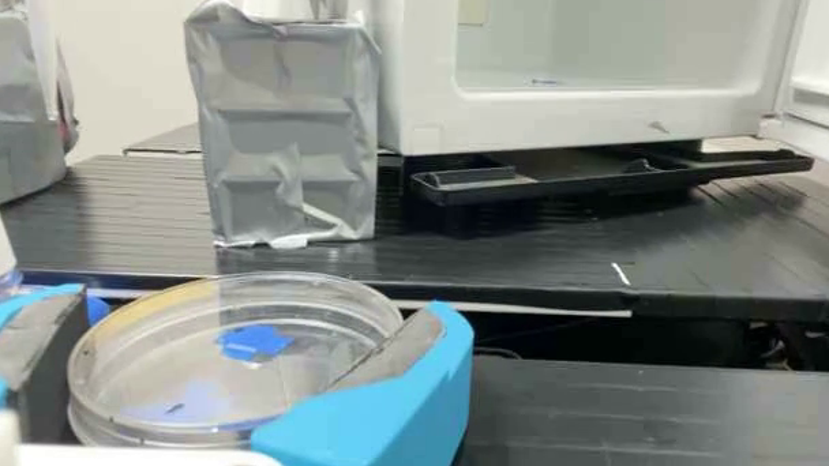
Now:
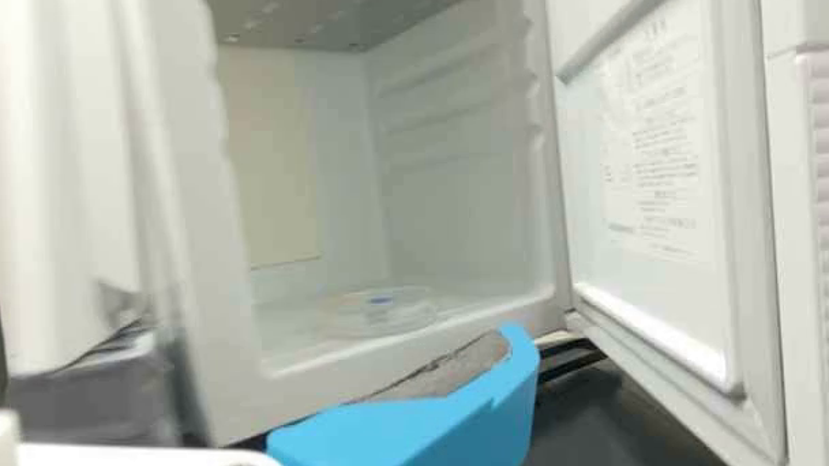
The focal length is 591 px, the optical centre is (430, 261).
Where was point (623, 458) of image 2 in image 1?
[824, 250]
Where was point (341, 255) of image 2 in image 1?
[504, 27]
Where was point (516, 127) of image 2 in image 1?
out of view
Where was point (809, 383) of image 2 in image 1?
out of view
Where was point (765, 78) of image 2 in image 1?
out of view
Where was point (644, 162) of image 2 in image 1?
out of view
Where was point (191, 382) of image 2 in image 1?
[388, 81]
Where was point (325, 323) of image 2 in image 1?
[495, 79]
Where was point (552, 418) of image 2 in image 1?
[734, 211]
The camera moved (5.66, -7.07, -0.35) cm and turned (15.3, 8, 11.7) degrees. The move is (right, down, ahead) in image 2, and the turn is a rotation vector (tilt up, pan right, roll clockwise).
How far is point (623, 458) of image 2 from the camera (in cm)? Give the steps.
Match in image 1: (824, 250)
Lens distortion: small
Without the rotation = (824, 250) rotated by (-15.3, -8, -11.7) degrees = (725, 337)
Shift in y = 337 − 458 = -121 px
Pixels from centre = 337 − 261 = 76 px
Depth = (focal length × move down − pixels from centre × move ahead) / shift = (591 × (-7.07) − 76 × (-0.35)) / (-121) = (-4178.37 − (-26.6)) / (-121) = -4151.77 / (-121) = 34.3 cm
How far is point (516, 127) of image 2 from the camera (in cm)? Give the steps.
Match in image 1: out of view, so can't triangulate
Depth ≈ 52.8 cm
